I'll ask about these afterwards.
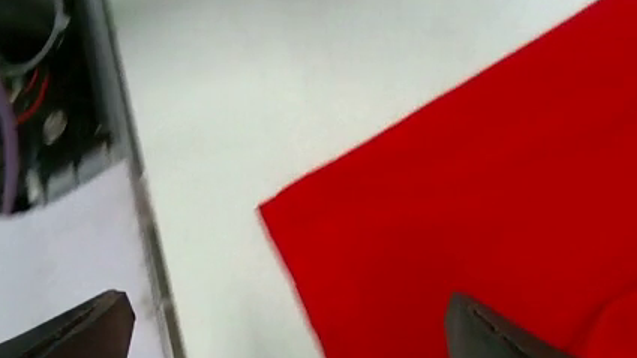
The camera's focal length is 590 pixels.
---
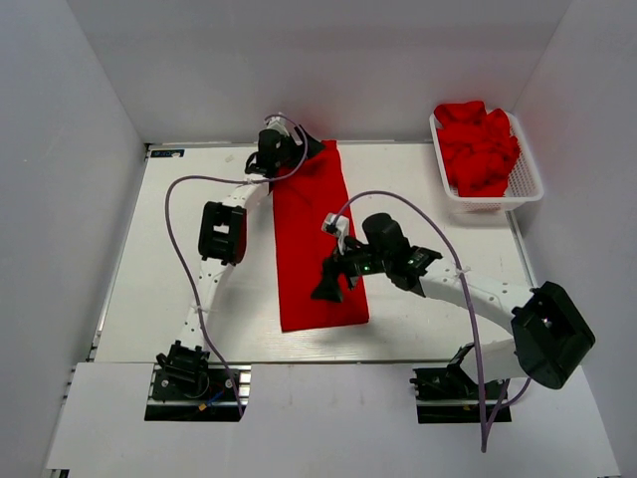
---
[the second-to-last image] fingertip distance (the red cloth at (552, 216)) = 5.8 in.
